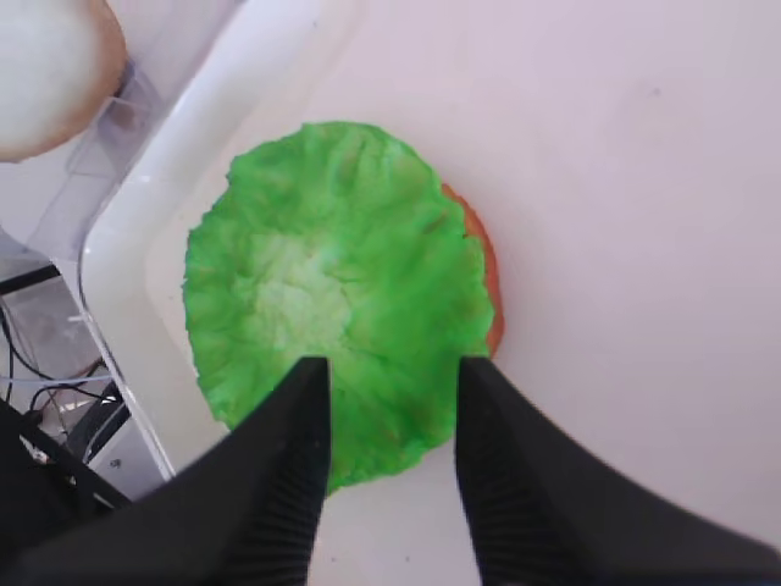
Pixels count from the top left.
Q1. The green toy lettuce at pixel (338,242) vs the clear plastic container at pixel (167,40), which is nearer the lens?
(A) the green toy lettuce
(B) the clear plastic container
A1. A

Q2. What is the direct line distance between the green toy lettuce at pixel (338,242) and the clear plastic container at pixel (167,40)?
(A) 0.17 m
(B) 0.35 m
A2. A

